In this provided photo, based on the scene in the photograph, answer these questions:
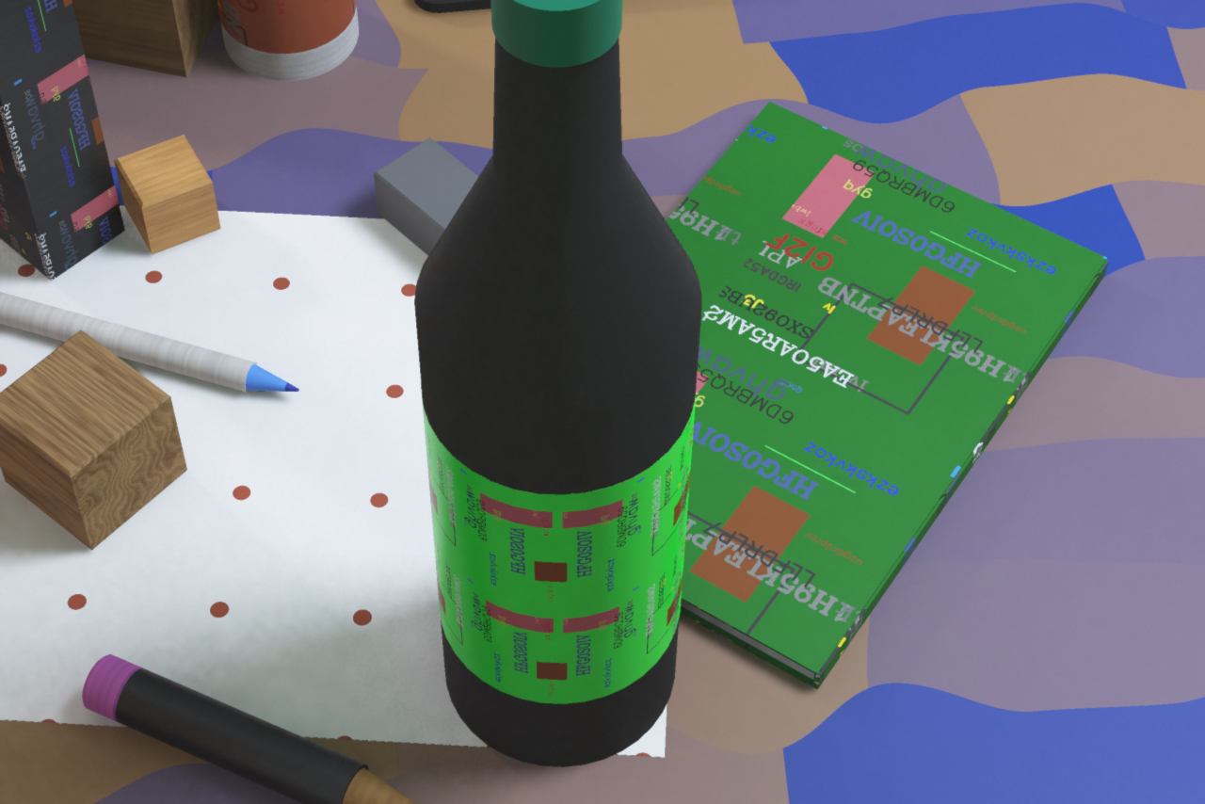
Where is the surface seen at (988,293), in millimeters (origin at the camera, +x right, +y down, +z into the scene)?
(142, -40, 830)

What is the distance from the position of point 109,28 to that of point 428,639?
305mm

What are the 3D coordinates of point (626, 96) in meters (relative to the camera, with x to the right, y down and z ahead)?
(0.010, -0.123, 0.904)

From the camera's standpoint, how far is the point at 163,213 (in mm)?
834

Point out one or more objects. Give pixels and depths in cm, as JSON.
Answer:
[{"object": "cube", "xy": [168, 194], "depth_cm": 83.0}, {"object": "bottle", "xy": [558, 408], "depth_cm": 57.1}]

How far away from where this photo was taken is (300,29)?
887mm

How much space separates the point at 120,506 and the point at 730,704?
0.712 feet

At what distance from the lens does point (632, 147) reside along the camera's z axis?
2.909ft

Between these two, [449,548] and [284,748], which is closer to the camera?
[449,548]

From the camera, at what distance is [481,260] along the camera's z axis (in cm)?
56.0

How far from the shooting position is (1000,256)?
84.1 centimetres

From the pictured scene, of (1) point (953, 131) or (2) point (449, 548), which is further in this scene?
(1) point (953, 131)

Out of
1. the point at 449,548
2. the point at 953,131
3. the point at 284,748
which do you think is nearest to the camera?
the point at 449,548

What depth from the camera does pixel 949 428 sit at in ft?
2.596

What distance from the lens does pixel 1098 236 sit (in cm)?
86.1

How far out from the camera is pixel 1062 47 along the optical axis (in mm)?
924

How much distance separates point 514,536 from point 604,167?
12.4 cm

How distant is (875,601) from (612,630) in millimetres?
127
